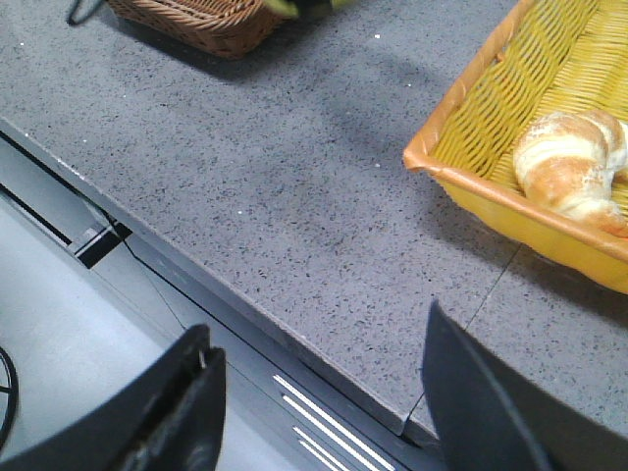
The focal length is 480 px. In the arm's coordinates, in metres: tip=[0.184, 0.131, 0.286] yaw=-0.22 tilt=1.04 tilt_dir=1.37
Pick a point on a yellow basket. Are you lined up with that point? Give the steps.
Yellow basket: at (554, 56)
Going straight down, the gripper lands: below the image
Error right in the image ≈ 0.198 m
Error up in the image ≈ 0.322 m
Image right, in the arm's axes = (cos(yaw), sin(yaw)) = (cos(-0.22), sin(-0.22)) = (0.976, -0.218)
Image up, in the arm's axes = (-sin(yaw), cos(yaw)) = (0.218, 0.976)
Move = error right * image right + error up * image up = 0.198 * (0.976, -0.218) + 0.322 * (0.218, 0.976) = (0.263, 0.271) m
Goal = tip + move = (0.184, 0.131) + (0.263, 0.271) = (0.447, 0.402) m
Distance to move = sqrt(0.263^2 + 0.271^2) = 0.378 m
Lined up (within 0.02 m)? 0.378 >= 0.02, so no
